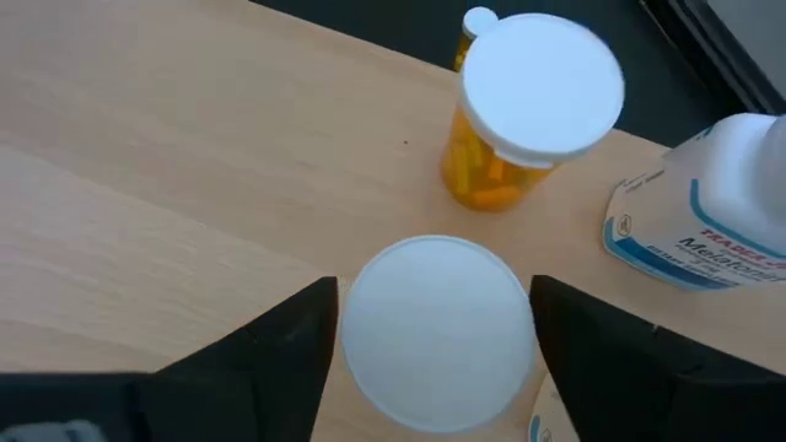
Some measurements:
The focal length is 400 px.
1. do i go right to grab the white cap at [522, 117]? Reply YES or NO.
YES
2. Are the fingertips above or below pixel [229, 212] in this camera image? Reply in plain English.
In the camera image, the fingertips are below pixel [229, 212].
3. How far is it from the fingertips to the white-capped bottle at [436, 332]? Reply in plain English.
Distance from the fingertips to the white-capped bottle at [436, 332]: 1.9 cm.
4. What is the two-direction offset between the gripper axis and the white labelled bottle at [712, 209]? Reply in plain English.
In the wrist camera view, aligning the jaws with the white labelled bottle at [712, 209] takes a move of 8.0 cm to the right and 2.0 cm up.
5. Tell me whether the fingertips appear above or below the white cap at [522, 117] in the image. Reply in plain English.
In the image, the fingertips are below the white cap at [522, 117].
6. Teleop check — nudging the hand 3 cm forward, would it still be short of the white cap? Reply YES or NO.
NO
